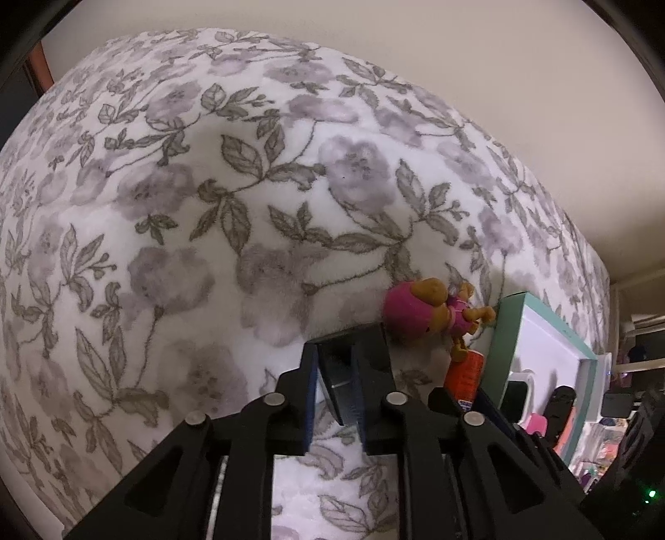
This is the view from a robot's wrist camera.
excess range of the spot at pixel (487, 271) relative to the spot at pixel (394, 369): 3.5cm
the spot at pixel (454, 102) depth (from camera): 25.0cm
real distance the spot at pixel (381, 229) to the spot at pixel (360, 303): 5.8cm
